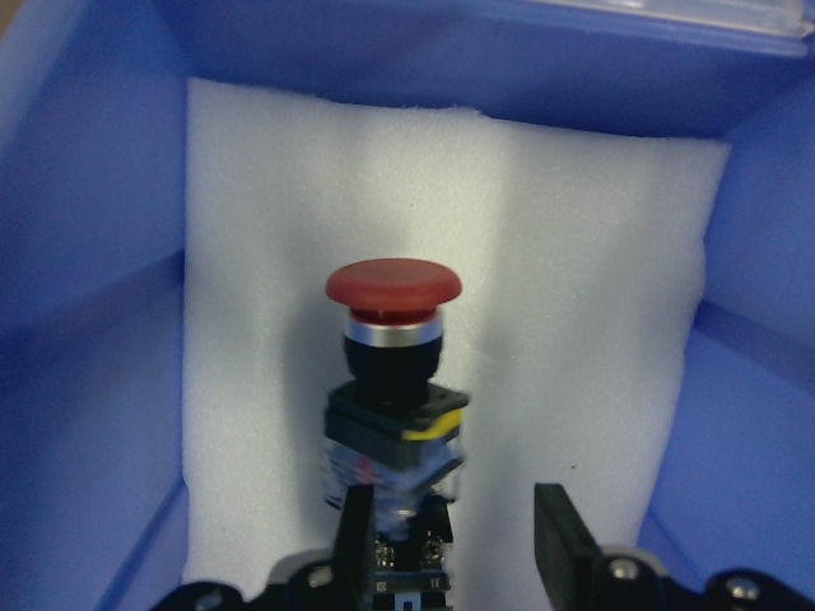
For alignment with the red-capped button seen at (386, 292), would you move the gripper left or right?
left
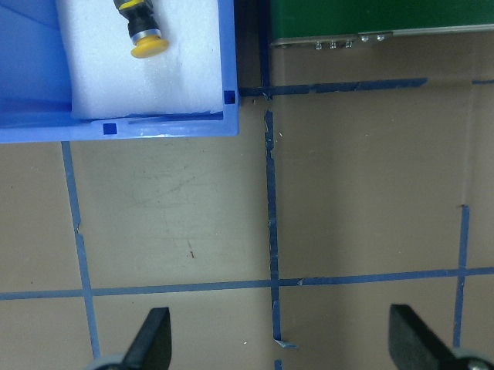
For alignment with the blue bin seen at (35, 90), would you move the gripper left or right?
left
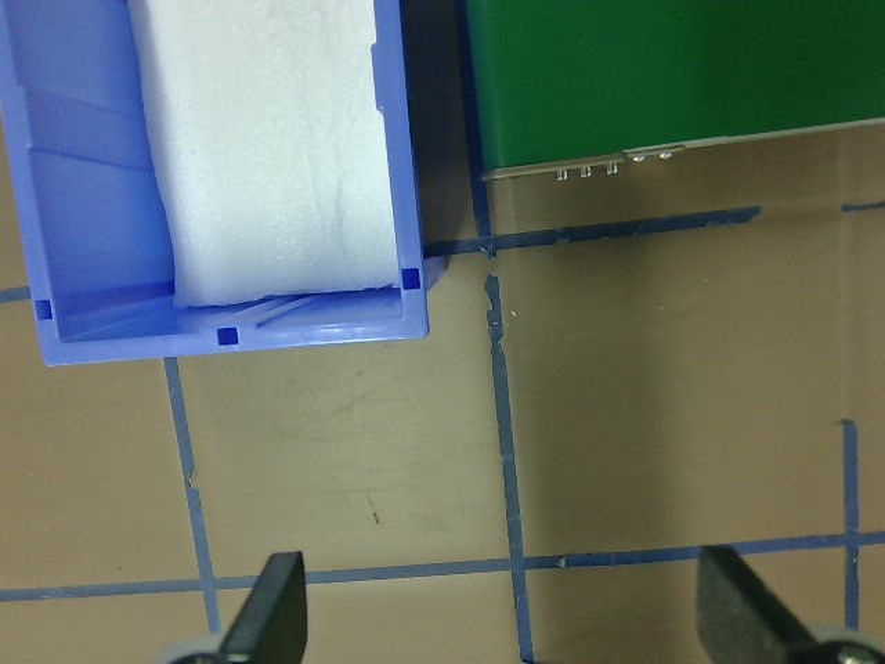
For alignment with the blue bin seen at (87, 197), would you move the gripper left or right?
left
